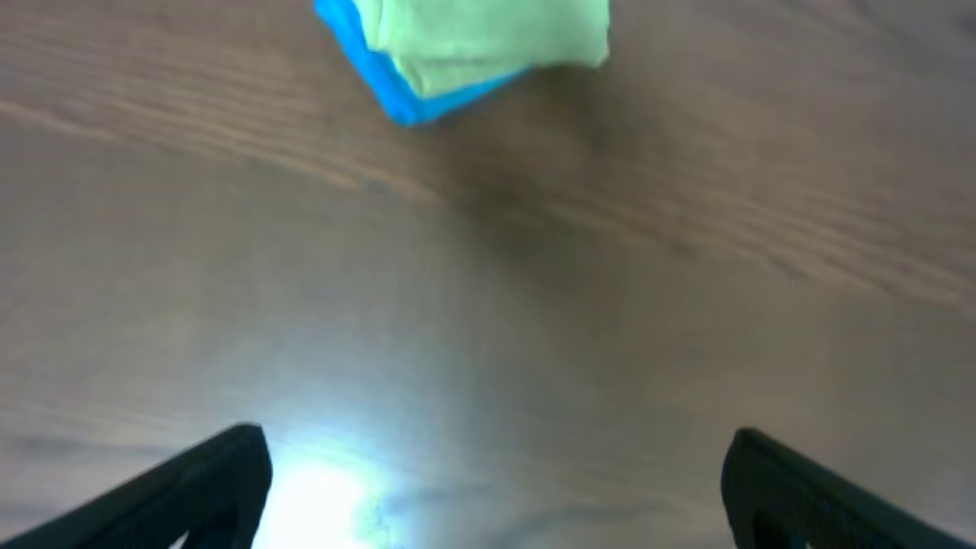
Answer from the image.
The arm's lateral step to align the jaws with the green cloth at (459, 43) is 18 mm to the left.
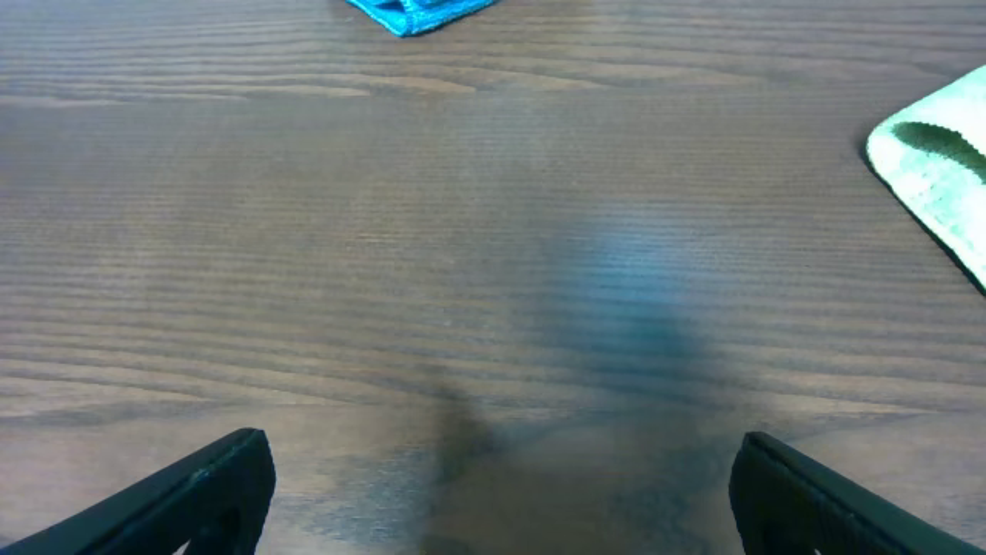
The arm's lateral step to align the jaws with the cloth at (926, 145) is 195 mm to the right.
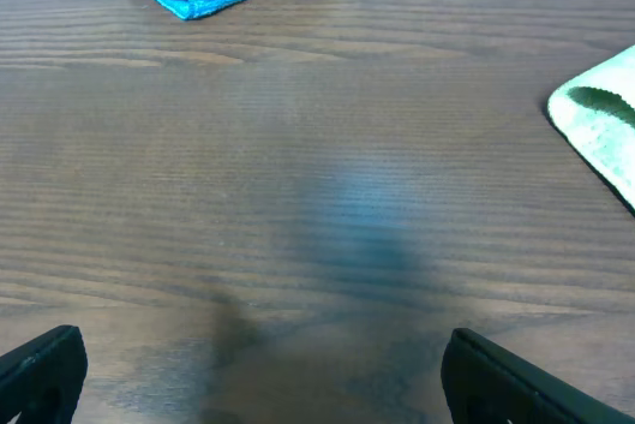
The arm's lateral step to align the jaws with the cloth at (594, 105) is 197 mm to the right.
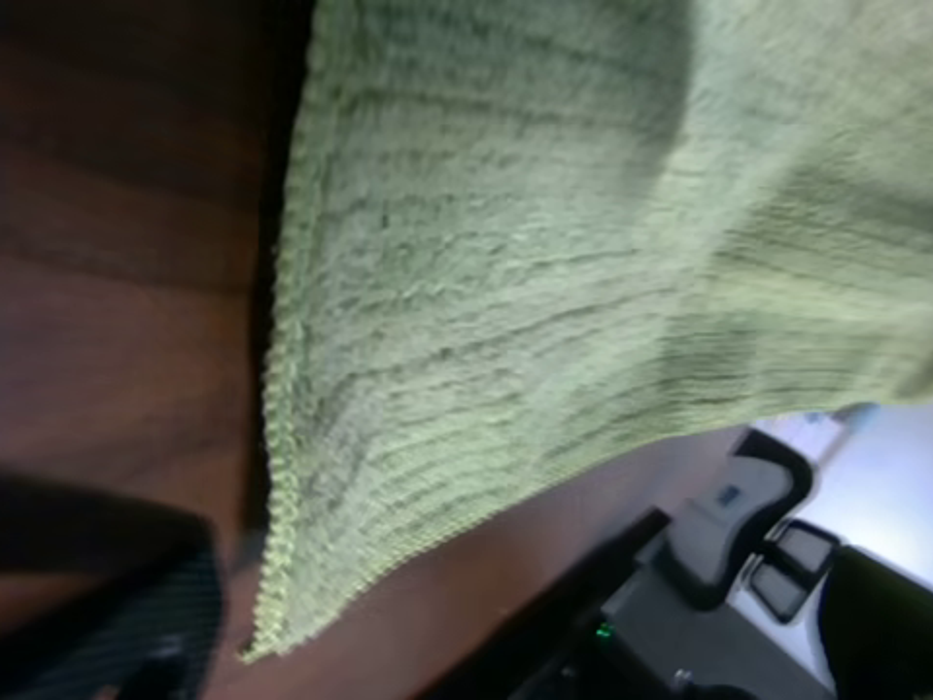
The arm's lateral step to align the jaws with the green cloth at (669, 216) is 36 mm to the right.
